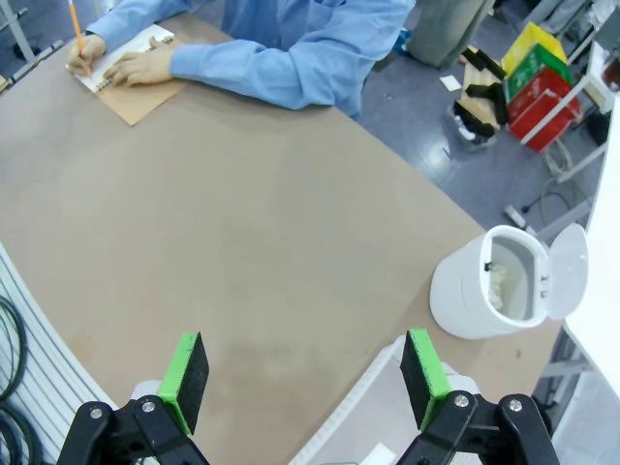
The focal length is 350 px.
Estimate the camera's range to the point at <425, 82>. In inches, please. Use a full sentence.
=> The point at <425, 82> is at a depth of 76.3 in.
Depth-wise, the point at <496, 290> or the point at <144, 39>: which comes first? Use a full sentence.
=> Depth-wise, of the point at <496, 290> and the point at <144, 39>, the nearer is the point at <496, 290>.
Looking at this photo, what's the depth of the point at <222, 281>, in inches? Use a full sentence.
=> From where the picture was taken, the point at <222, 281> is about 18.8 in away.
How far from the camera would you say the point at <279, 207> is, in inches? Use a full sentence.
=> From where the picture was taken, the point at <279, 207> is about 20.8 in away.
